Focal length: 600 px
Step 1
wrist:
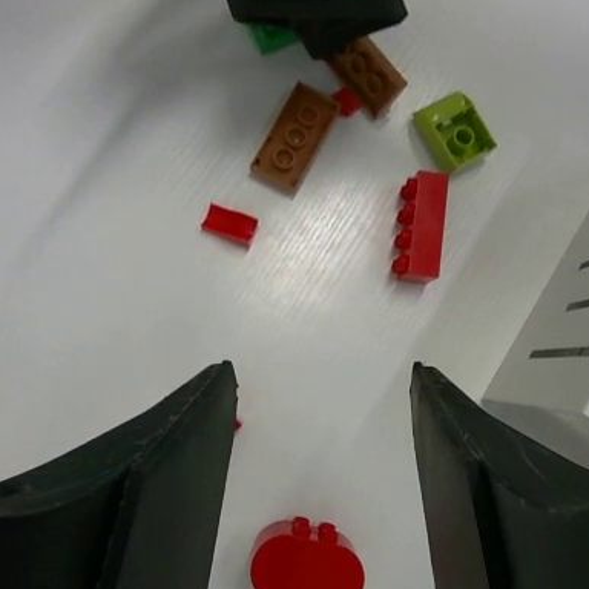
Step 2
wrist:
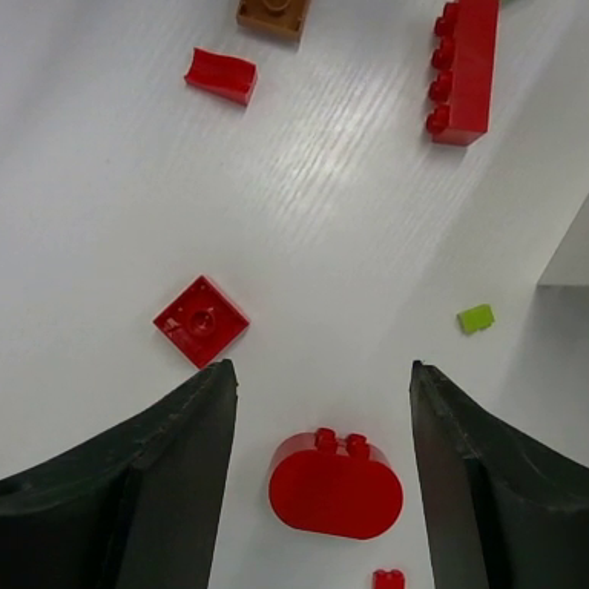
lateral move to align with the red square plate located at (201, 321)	6.1 cm left
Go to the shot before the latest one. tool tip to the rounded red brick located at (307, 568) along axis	1.8 cm
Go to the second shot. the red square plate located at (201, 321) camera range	28.1 cm
